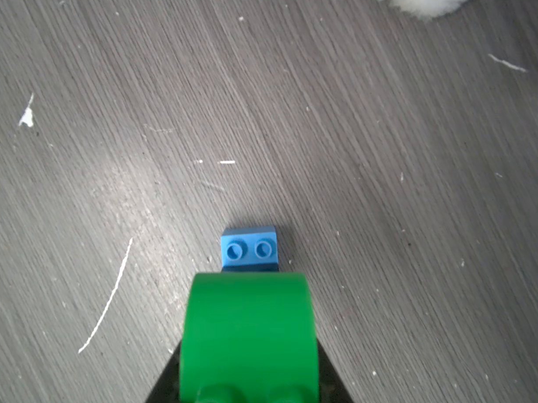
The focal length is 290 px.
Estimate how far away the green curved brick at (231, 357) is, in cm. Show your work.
Actual span ~ 3.2 cm
Opposite edges: (180, 357), (317, 357)
Span in the image = 317 - 180 = 137 px
Depth = focal length * actual span / span in the image = 290 * 3.2 / 137 = 6.8 cm
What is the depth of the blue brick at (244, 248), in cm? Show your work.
Actual span ~ 3.1 cm
Opposite edges: (221, 248), (277, 248)
Span in the image = 277 - 221 = 56 px
Depth = focal length * actual span / span in the image = 290 * 3.1 / 56 = 16.1 cm
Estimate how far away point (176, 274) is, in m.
0.186
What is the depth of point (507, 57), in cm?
17.2
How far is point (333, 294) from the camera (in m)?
0.182
